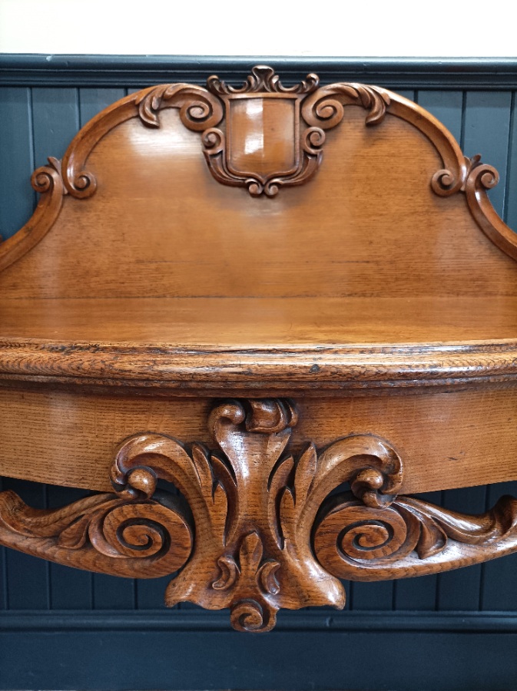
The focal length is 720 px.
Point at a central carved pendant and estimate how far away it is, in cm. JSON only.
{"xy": [257, 507], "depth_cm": 103.2}
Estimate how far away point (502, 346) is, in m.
1.007
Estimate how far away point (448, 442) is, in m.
1.041
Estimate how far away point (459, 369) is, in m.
0.970
